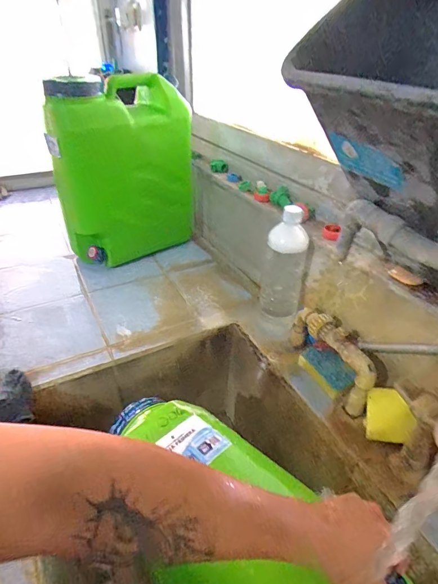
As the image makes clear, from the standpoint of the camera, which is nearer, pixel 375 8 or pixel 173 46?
pixel 375 8

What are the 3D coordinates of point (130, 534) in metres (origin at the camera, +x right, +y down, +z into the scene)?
(-0.065, 0.178, 0.269)

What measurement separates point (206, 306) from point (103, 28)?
1.322 metres

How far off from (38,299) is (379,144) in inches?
32.49

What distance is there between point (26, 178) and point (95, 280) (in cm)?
84.2

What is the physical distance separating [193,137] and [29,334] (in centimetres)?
75.4

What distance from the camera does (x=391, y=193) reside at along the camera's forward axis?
0.398 meters

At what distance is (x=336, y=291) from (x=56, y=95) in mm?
712

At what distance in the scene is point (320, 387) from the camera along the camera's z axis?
0.673 metres

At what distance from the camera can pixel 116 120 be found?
2.627 ft

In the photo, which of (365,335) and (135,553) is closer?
(135,553)

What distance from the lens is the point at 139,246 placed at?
1.045 metres

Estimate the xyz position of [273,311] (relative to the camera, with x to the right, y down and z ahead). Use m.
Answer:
(0.117, 0.042, 0.786)

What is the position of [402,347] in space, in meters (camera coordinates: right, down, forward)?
(0.273, 0.083, 0.545)

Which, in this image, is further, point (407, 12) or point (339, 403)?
point (339, 403)

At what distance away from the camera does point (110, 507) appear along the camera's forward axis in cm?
26.3

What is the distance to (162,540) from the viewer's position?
0.278 m

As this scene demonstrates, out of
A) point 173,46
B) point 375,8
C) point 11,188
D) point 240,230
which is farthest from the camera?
point 11,188

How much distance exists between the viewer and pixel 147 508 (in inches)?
10.68

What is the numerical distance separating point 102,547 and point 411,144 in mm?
392

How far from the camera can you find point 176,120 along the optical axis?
91.7 centimetres

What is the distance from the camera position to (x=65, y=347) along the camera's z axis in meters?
0.747

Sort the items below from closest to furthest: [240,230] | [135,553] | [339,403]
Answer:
[135,553]
[339,403]
[240,230]
